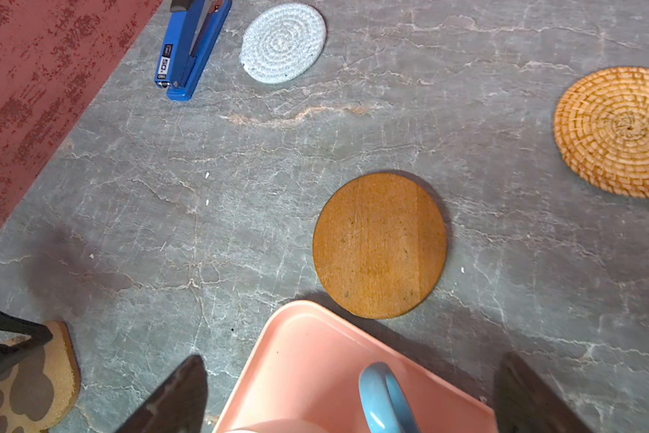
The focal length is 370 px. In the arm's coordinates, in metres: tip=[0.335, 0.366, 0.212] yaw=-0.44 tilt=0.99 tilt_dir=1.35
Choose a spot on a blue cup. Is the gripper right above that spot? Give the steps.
Blue cup: at (388, 411)
Where the gripper would land: (428, 376)
Offset right in the picture ≈ -0.011 m
Offset up in the picture ≈ -0.014 m
Picture right, in the arm's axes = (cos(yaw), sin(yaw)) = (cos(-0.44), sin(-0.44)) = (0.905, -0.426)
Picture up, in the arm's axes = (-sin(yaw), cos(yaw)) = (0.426, 0.905)
Move = offset right · picture right + offset up · picture up = -0.011 · (0.905, -0.426) + (-0.014) · (0.426, 0.905) = (-0.016, -0.008) m
New position = tip + move = (0.335, 0.366) + (-0.016, -0.008) = (0.319, 0.358) m
Length of the move = √((-0.016)² + (-0.008)²) = 0.018 m
Lined up (within 0.02 m)? 0.018 < 0.02, so yes
